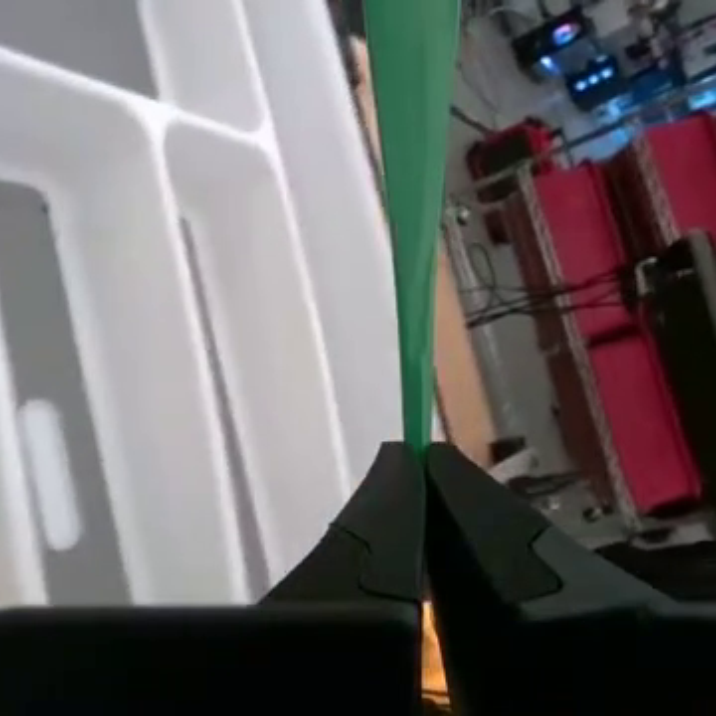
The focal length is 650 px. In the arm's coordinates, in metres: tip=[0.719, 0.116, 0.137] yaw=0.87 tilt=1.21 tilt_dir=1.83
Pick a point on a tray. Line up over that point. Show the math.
Tray: at (211, 237)
Spot straight below the gripper: (26, 561)
Error right in the picture ~ 0.033 m
Error up in the picture ~ 0.124 m
Picture right, in the arm's axes = (cos(yaw), sin(yaw)) = (cos(0.87), sin(0.87)) = (0.645, 0.764)
Picture up, in the arm's axes = (-sin(yaw), cos(yaw)) = (-0.764, 0.645)
Move = error right * picture right + error up * picture up = 0.033 * (0.645, 0.764) + 0.124 * (-0.764, 0.645) = (-0.073, 0.105) m
Target = tip + move = (0.719, 0.116) + (-0.073, 0.105) = (0.646, 0.221) m
Length of the move = sqrt((-0.073)**2 + 0.105**2) = 0.128 m
Lined up before the move (within 0.02 m)? 0.128 >= 0.02, so no
